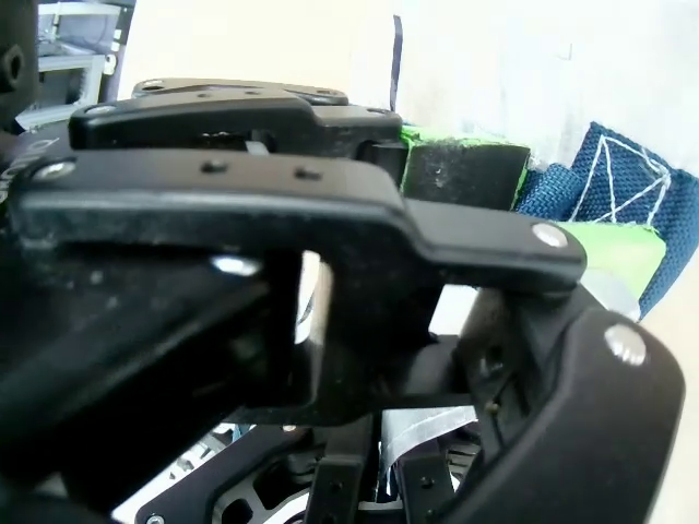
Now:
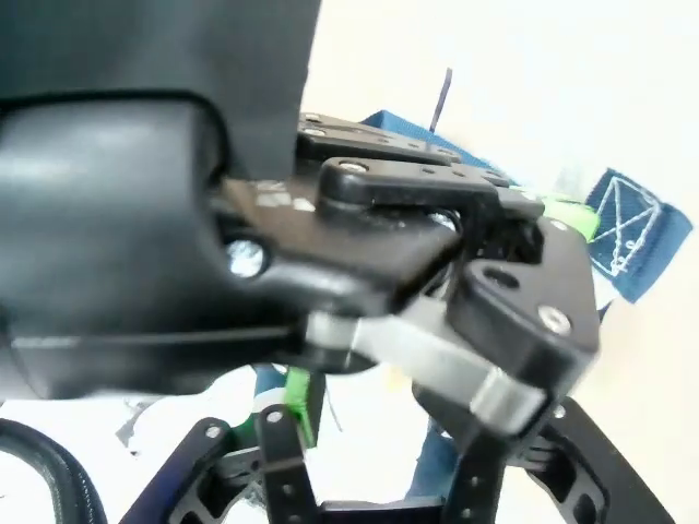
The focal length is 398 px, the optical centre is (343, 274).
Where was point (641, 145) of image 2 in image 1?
[647, 115]
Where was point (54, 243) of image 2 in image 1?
out of view
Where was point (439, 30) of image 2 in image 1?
out of view
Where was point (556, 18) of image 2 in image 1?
out of view
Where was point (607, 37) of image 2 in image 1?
out of view
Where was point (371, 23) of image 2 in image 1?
out of view
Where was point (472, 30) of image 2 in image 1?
out of view
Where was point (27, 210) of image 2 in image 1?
out of view
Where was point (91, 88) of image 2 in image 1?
out of view
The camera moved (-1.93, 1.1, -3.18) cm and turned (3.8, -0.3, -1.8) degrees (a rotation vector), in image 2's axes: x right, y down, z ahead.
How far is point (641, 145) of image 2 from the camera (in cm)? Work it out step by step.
In image 1: (647, 115)
Lens distortion: too large to triangulate
Depth by eye ≈ 25.1 cm
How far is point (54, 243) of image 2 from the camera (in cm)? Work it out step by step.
In image 1: out of view, so can't triangulate
Depth by eye ≈ 5.0 cm
